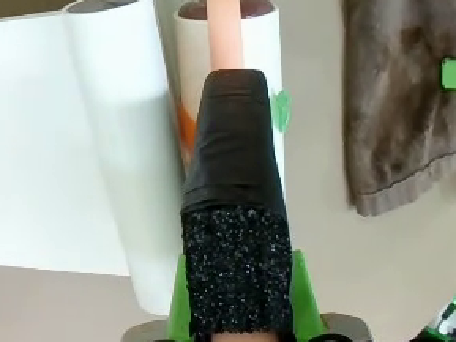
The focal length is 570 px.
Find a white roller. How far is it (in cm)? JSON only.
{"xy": [111, 27], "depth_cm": 14.8}
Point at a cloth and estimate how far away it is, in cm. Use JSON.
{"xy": [412, 133], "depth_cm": 39.5}
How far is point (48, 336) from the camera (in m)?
0.267
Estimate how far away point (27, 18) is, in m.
0.172
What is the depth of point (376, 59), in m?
0.356
